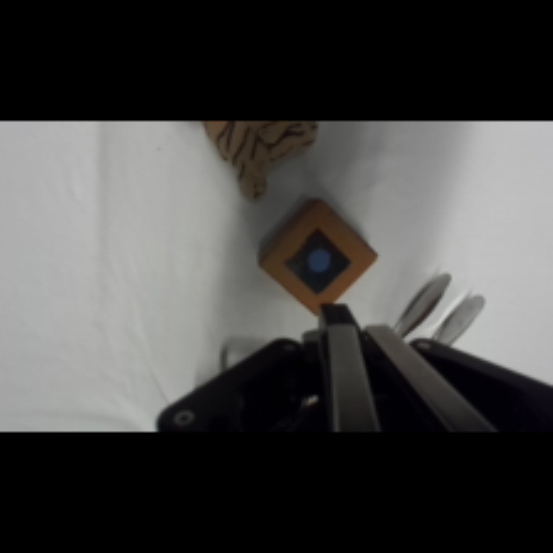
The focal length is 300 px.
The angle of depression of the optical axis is 75 degrees.
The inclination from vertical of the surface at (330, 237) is 89 degrees.
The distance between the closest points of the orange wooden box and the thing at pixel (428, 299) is 3.7 inches.
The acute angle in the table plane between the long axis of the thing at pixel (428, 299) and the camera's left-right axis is 57 degrees.
